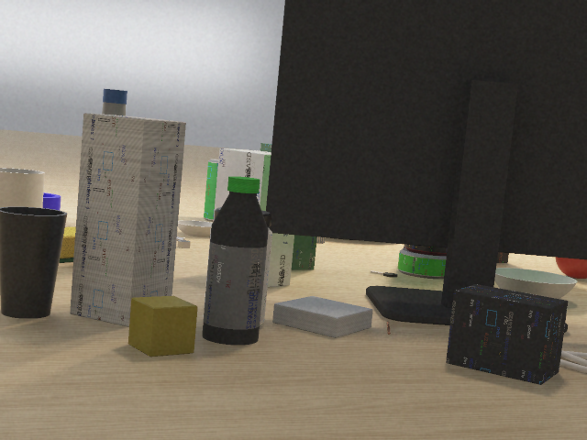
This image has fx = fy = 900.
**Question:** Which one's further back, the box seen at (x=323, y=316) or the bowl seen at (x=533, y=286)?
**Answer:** bowl

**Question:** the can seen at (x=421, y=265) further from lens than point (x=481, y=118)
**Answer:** Yes

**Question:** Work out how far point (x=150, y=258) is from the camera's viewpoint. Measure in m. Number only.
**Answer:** 0.892

